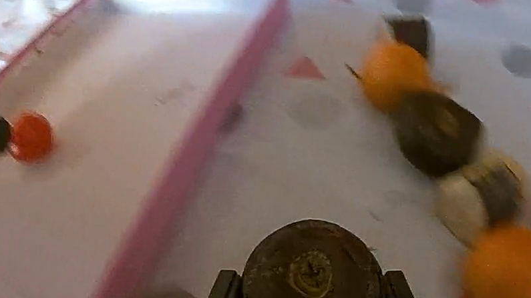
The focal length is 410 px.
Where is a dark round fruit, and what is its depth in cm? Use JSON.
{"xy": [312, 291], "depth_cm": 10.4}
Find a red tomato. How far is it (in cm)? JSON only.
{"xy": [31, 131], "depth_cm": 19.9}
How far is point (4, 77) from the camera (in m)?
0.239
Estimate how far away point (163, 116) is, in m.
0.228
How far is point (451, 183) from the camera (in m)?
0.173
